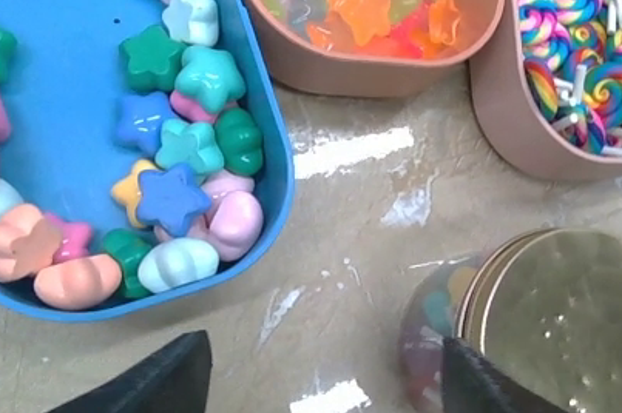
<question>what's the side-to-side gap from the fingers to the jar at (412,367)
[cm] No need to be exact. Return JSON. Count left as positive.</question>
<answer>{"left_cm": -3}</answer>
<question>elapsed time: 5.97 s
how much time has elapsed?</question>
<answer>5.97 seconds have elapsed.</answer>
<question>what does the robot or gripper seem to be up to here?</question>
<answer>it looks like the gripper is moving in on the lidded jar, maybe to pick it up.</answer>
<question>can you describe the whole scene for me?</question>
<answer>a few open containers of small colourful bits sit on a worn, shiny greyish-brown surface, including glossy stars, see-through stars and rainbow swirl lollipops. a jar with a metallic gold lid stands at the lower right. two dark gripper fingertips poke in from the bottom edge.</answer>
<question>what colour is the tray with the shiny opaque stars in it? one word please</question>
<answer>blue</answer>
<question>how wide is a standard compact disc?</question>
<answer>a standard cd is 12 centimetres across.</answer>
